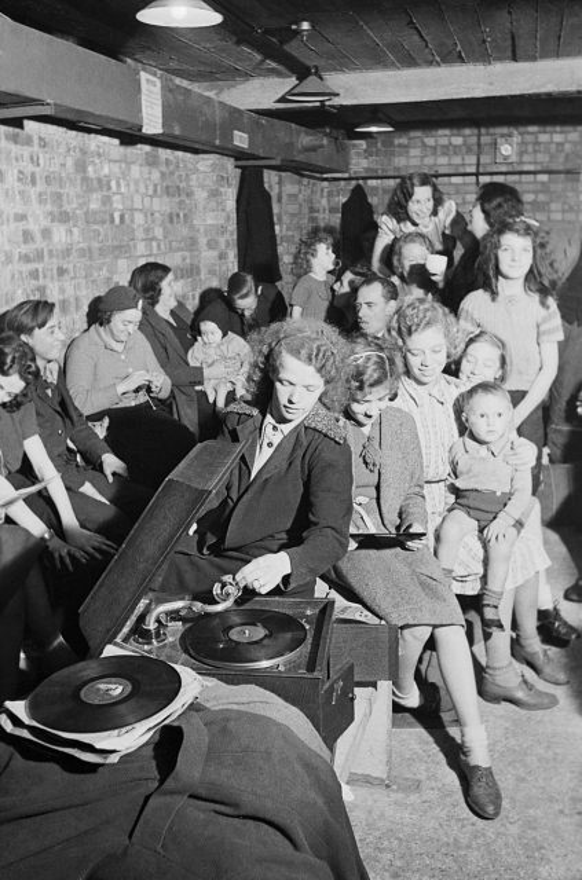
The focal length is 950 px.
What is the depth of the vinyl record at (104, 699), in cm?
194.1
